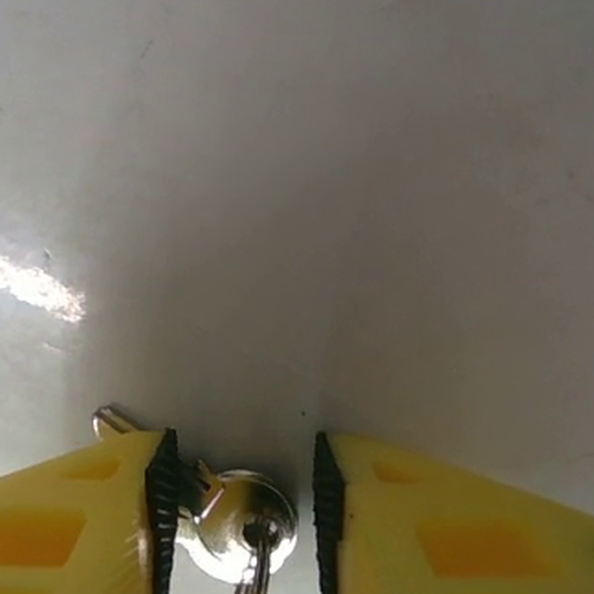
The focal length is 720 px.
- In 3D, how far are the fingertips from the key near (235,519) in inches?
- 0.3 inches, roughly.
